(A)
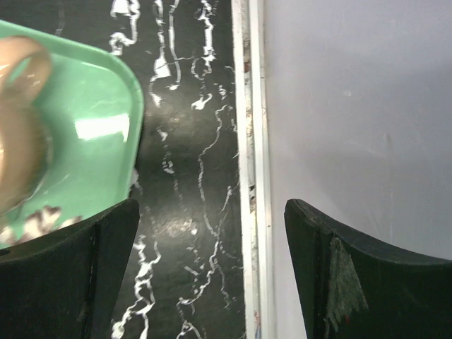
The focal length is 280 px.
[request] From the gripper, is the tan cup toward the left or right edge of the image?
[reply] left
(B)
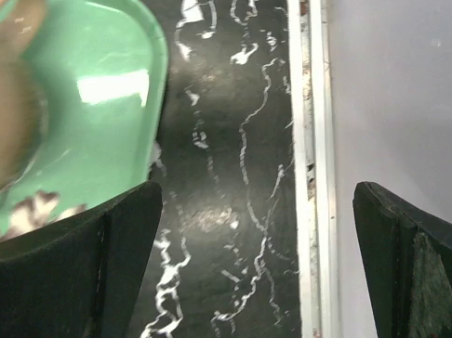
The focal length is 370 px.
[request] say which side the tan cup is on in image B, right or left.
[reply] left
